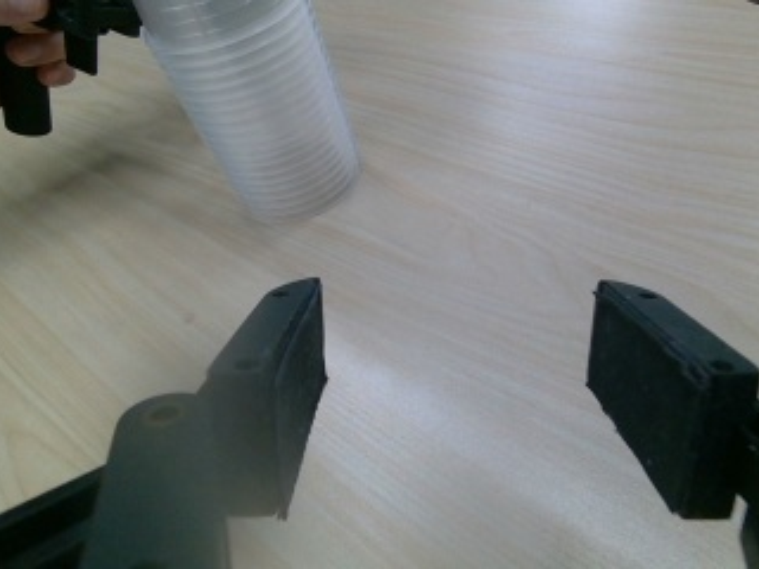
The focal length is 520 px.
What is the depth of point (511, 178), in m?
0.249
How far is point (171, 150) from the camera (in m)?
0.330
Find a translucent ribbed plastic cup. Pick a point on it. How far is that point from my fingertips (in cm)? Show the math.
Where the fingertips would meet: at (452, 314), depth ≈ 11.2 cm
Translucent ribbed plastic cup: at (240, 50), depth ≈ 20.0 cm
Ahead = object depth - fingertip depth = 20.0 - 11.2 = 8.8 cm
Right of the fingertips ≈ -7.5 cm
Down from the fingertips ≈ -9.7 cm
Distance = √(ahead² + right² + down²) = √(8.8² + (-7.5)² + (-9.7)²) = 15.1 cm
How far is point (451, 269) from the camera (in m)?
0.221
